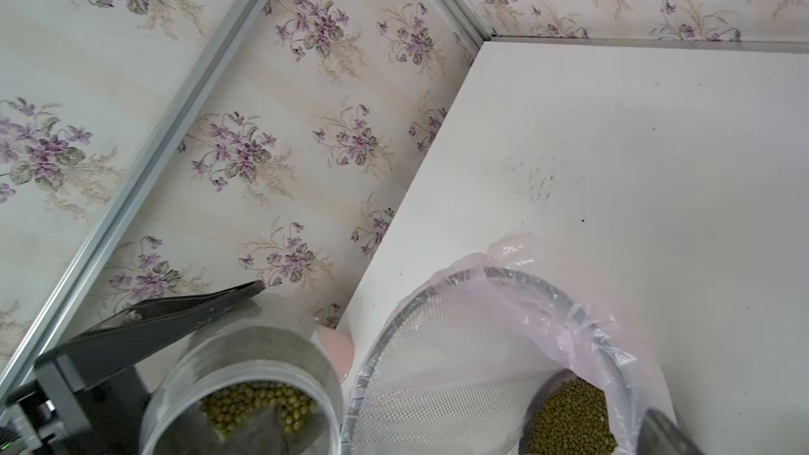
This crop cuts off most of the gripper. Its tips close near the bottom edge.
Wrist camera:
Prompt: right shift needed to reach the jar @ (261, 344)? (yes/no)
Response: no

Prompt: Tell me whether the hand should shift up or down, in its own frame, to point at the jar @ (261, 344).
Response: down

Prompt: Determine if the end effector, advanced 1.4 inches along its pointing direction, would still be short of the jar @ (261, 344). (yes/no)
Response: yes

